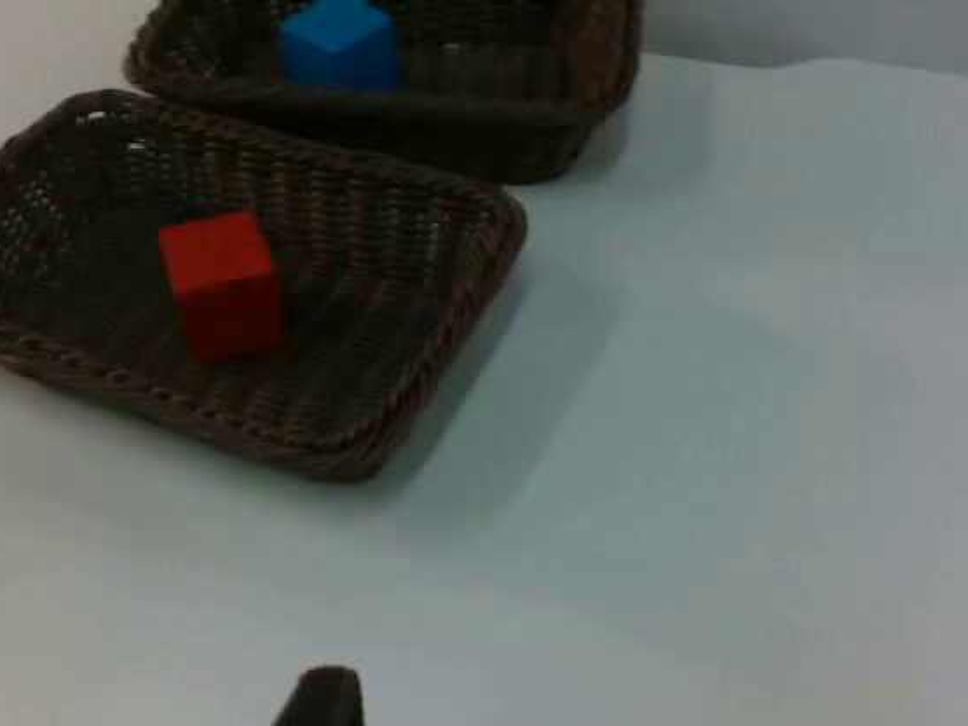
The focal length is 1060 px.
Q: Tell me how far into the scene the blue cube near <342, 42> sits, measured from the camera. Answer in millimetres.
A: It's about 621 mm away.
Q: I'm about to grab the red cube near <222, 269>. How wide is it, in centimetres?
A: 5 cm wide.
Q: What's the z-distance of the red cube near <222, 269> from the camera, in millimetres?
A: Approximately 506 mm.
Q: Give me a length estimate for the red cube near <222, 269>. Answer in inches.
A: Maybe 3 in.
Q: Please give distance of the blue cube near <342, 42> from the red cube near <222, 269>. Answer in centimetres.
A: Roughly 20 cm.
